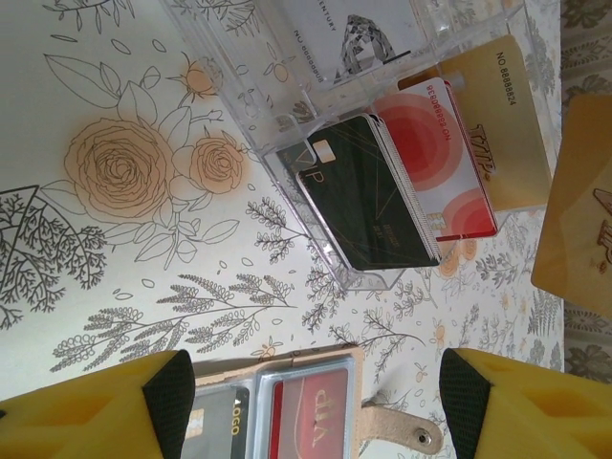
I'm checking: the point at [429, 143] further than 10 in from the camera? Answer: Nope.
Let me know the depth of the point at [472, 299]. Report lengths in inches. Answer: 13.7 in.
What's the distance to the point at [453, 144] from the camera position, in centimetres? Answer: 17.2 cm.
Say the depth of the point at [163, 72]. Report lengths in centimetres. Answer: 15.5 cm.
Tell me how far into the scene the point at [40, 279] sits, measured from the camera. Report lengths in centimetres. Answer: 12.7 cm.
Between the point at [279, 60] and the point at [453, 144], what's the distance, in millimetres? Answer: 100 mm.
